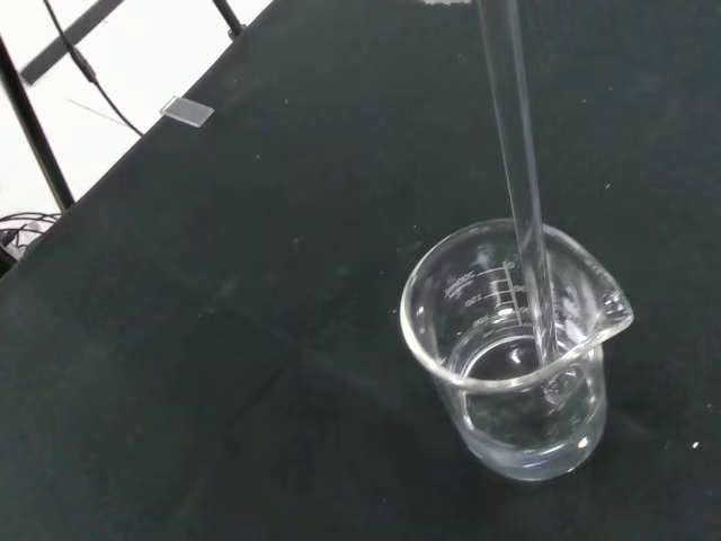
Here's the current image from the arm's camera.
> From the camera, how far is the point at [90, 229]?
47.4 cm
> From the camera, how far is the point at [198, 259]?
42.8 cm
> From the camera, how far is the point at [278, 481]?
32.9 cm
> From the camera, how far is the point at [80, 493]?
35.9 cm
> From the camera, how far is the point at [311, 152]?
45.2 cm
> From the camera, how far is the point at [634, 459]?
28.8 cm
